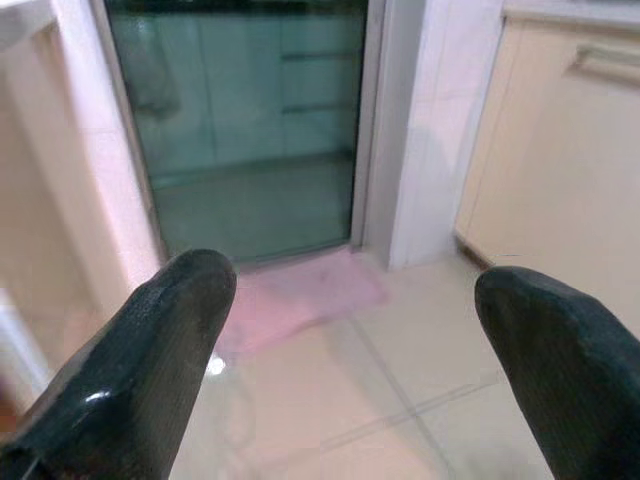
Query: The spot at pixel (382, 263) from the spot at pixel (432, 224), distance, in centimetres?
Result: Looks like 18.7 centimetres.
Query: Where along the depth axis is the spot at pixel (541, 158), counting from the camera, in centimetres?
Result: Its depth is about 93.5 centimetres.
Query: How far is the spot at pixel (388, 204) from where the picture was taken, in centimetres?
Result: I'd estimate 113.3 centimetres.
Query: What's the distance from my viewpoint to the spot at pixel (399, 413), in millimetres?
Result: Around 869 millimetres.
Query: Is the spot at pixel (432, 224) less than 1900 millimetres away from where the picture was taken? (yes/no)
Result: yes
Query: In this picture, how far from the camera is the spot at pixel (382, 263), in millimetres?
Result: Roughly 1240 millimetres from the viewpoint.
